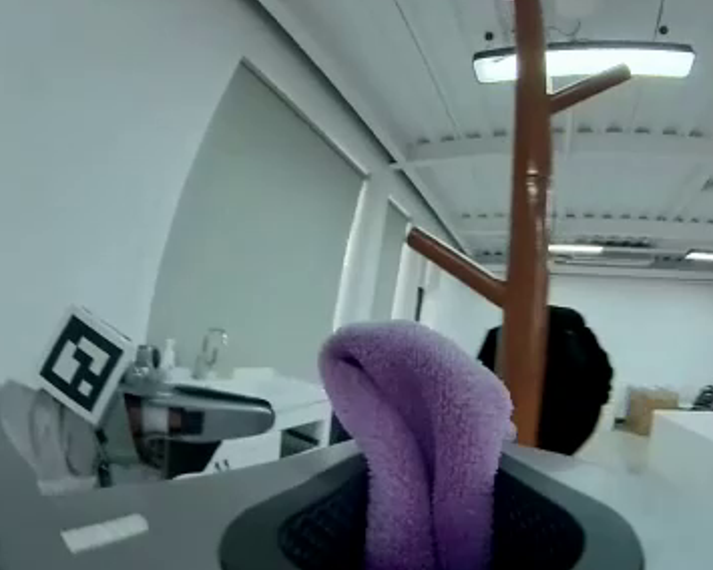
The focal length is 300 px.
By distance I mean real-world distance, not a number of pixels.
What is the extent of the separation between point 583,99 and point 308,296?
82.76 inches

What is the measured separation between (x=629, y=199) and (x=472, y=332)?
2899 mm

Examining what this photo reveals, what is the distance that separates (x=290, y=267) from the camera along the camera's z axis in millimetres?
2070

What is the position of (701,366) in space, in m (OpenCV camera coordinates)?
(4.588, 1.146, 2.348)

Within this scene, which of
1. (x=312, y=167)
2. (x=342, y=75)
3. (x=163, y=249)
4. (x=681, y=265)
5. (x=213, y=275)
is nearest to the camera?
(x=163, y=249)

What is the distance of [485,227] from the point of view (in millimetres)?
3720

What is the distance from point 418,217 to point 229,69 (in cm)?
245.0

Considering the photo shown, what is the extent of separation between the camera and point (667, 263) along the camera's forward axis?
2.744 m

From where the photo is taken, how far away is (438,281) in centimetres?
399.4

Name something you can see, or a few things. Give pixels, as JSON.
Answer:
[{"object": "cloth", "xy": [422, 414]}]

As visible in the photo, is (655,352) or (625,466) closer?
(625,466)

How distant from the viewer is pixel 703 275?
2.395 meters

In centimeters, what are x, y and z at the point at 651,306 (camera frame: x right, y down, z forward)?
(402.9, 28.8, 292.5)

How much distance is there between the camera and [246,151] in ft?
5.660

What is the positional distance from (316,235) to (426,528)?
2247 millimetres

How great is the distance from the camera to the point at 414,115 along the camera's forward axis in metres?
2.248

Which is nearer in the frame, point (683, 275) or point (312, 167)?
point (312, 167)

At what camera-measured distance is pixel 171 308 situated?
56.59 inches
